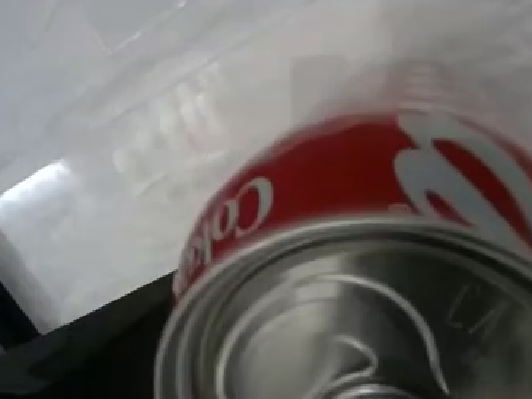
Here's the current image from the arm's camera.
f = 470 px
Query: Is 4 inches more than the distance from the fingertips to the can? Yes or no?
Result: yes
